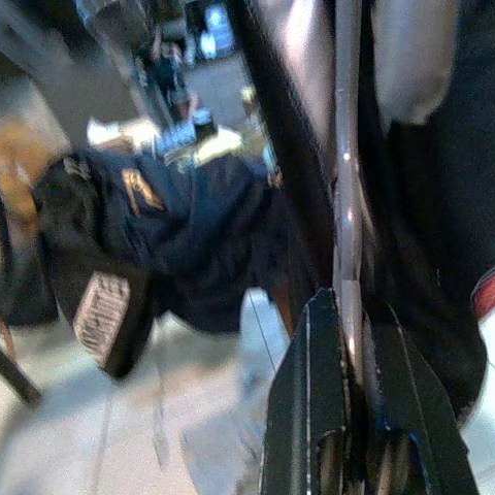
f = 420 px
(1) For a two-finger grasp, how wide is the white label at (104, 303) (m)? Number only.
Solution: 0.065
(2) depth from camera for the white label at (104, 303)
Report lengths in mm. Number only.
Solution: 618
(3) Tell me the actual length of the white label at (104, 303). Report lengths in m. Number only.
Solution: 0.120
